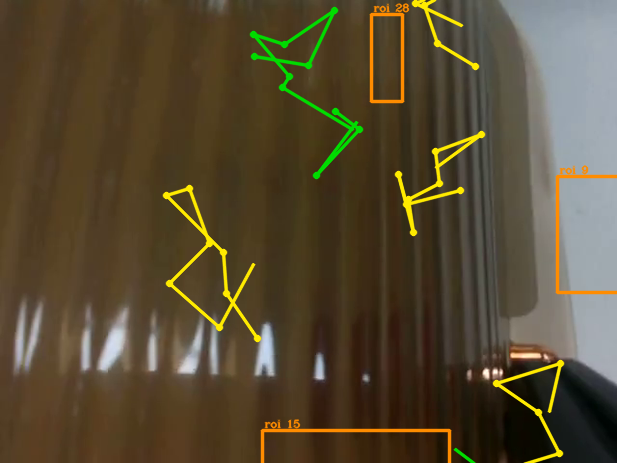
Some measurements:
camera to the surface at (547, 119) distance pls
322 mm
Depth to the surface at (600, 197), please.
304 mm
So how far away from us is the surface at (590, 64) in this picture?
327 mm
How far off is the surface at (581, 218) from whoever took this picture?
302 mm
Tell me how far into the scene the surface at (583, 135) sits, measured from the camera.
315 mm
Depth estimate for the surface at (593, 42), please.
331 mm
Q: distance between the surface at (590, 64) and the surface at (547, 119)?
41 mm
